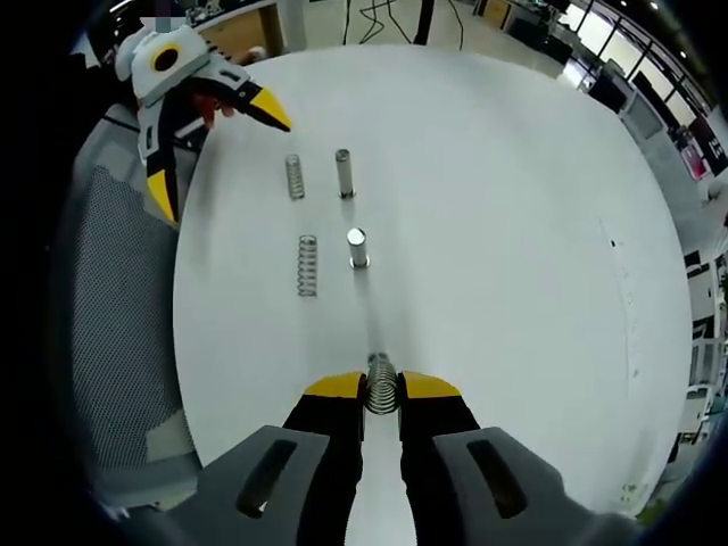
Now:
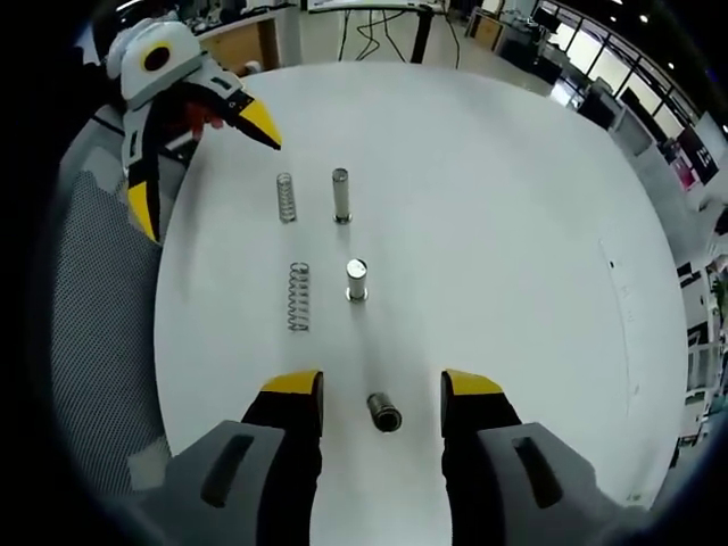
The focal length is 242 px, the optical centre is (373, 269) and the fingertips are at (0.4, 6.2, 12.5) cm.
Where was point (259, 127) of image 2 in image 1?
[269, 113]
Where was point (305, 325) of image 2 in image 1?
[313, 291]
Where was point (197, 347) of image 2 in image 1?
[214, 318]
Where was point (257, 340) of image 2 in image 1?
[269, 307]
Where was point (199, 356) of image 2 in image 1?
[216, 326]
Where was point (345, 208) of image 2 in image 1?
[348, 185]
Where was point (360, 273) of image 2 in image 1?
[358, 240]
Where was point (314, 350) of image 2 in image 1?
[321, 314]
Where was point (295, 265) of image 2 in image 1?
[303, 237]
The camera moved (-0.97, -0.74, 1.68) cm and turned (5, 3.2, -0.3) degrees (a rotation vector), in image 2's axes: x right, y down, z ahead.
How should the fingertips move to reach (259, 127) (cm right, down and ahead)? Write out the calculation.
In image 1: (269, 113)
Lens distortion: too large to triangulate
Estimated depth ≈ 15.0 cm
Right of the camera ≈ -8.9 cm
Down from the camera ≈ -11.1 cm
Offset = (right, down, depth) − fingertips = (-8.9, -11.1, 15.0) − (0.4, 6.2, 12.5) = (-9.3, -17.3, 2.5) cm
Between the fingers? no
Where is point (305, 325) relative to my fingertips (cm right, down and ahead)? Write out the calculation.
In image 1: (313, 291)
Lens distortion: too large to triangulate
Estimated depth ≈ 17.8 cm
Right of the camera ≈ -5.2 cm
Down from the camera ≈ 4.3 cm
Offset = (right, down, depth) − fingertips = (-5.2, 4.3, 17.8) − (0.4, 6.2, 12.5) = (-5.6, -1.9, 5.3) cm
Between the fingers? no
